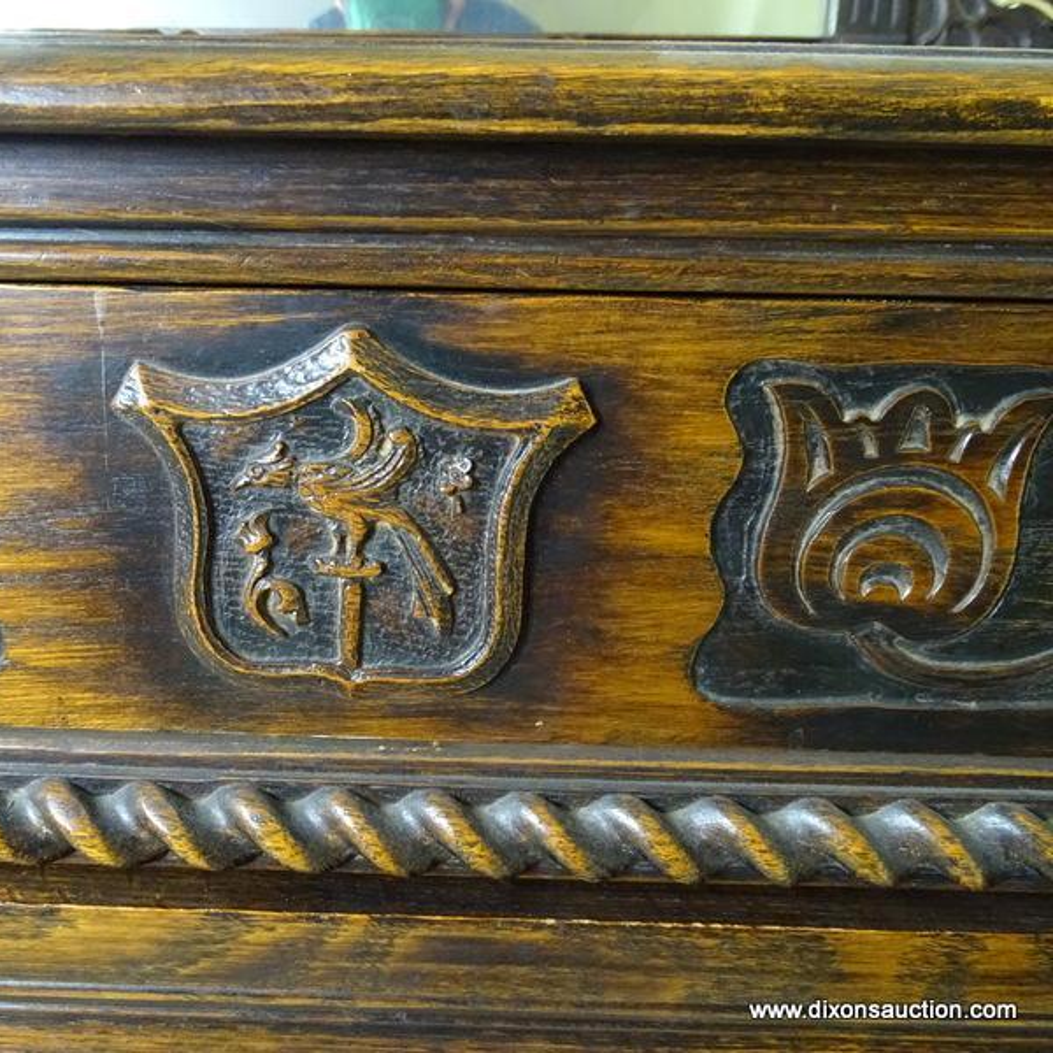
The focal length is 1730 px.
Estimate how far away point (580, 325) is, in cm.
40.0
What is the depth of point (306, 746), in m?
0.436
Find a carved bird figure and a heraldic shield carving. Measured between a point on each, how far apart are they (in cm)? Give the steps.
Carved bird figure: pixel (364, 504), depth ≈ 41.1 cm
Heraldic shield carving: pixel (353, 513), depth ≈ 41.2 cm
Difference in the image plane ≈ 0.3 cm
Depth difference = 41.2 - 41.1 = 0.1 cm
Straight-line distance = sqrt(difference in the image plane^2 + depth difference^2) = sqrt(0.3^2 + 0.1^2) = 0.3 cm
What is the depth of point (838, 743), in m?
0.433
